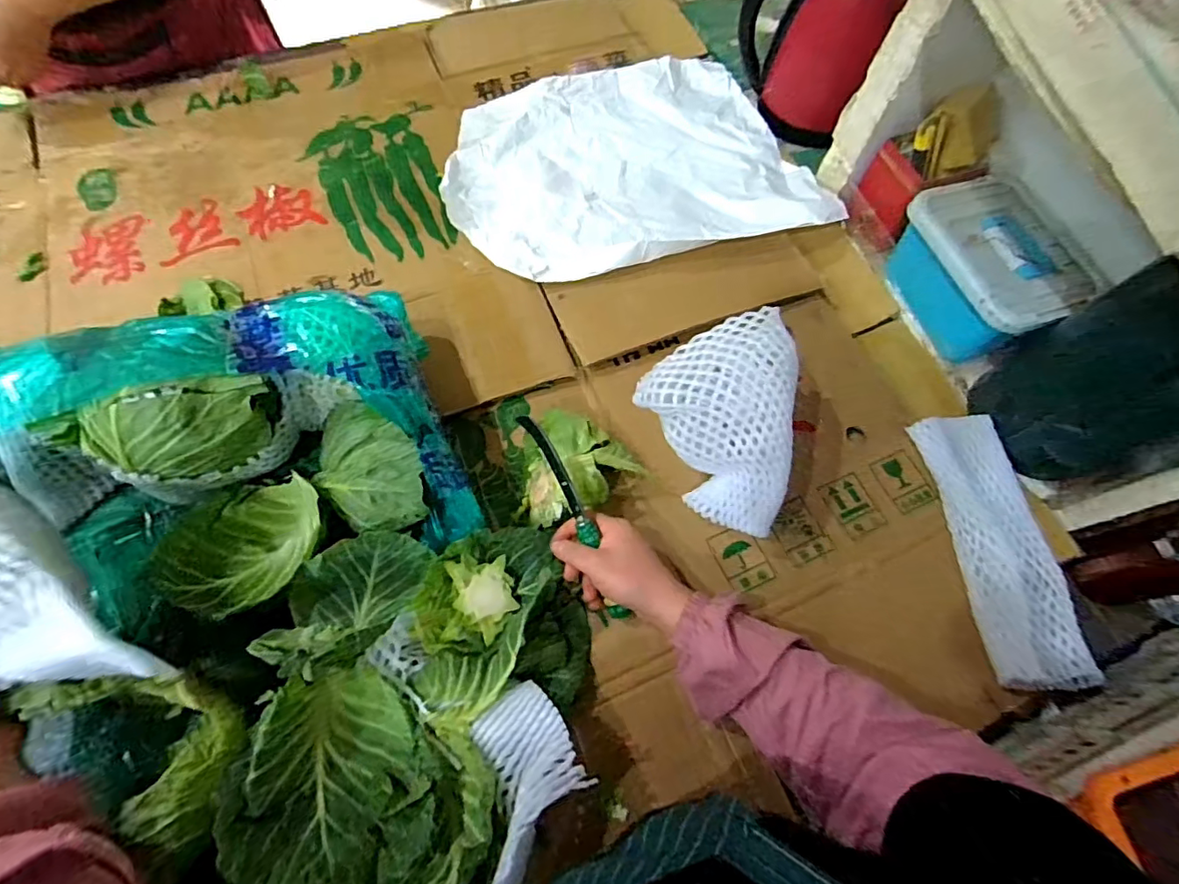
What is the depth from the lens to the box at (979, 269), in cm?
64.6
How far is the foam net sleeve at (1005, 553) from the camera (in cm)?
56.0
